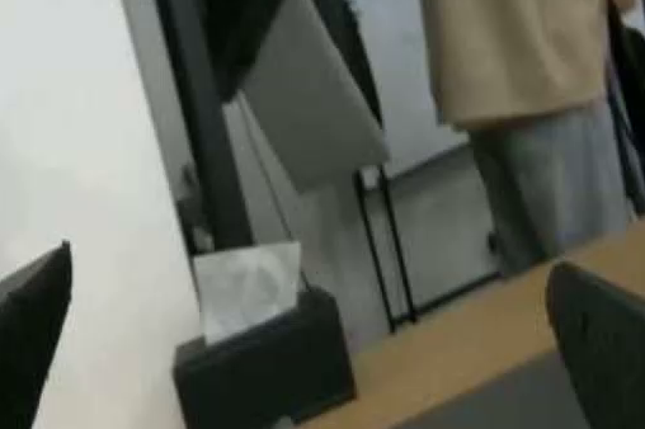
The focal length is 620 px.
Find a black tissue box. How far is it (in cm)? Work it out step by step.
Location: (287, 368)
Endpoints: (179, 395), (345, 342)
Size in the image = sqrt((345 - 179)**2 + (395 - 342)**2) = 174 px
True size ~ 19.1 cm
Distance = focal length * true size / size in the image = 620 * 19.1 / 174 = 68.1 cm
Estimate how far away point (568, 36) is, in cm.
122.7
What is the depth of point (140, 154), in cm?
89.0
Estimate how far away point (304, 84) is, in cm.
195.1
